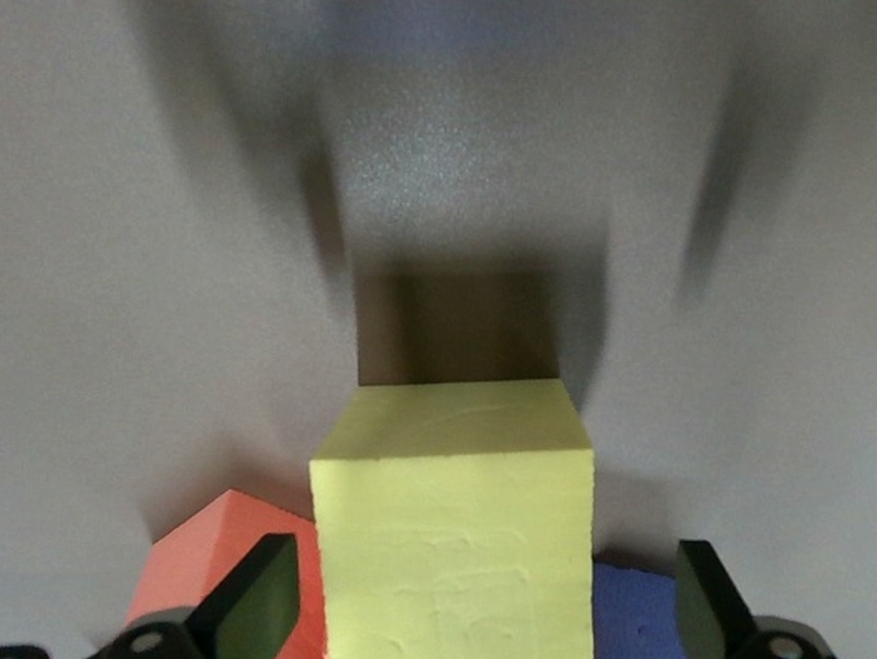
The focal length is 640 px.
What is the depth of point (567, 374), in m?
0.202
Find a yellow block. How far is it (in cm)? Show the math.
Pixel: (455, 487)
Edges: (318, 541), (591, 523)
Apparent size = √((591 − 318)² + (541 − 523)²) = 274 px
True size ≈ 6.2 cm
Distance = focal length × true size / apparent size = 640 × 6.2 / 274 = 14.5 cm
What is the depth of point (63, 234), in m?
0.157
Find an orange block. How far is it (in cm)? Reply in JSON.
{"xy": [194, 558], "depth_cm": 22.2}
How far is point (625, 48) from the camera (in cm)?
13.5
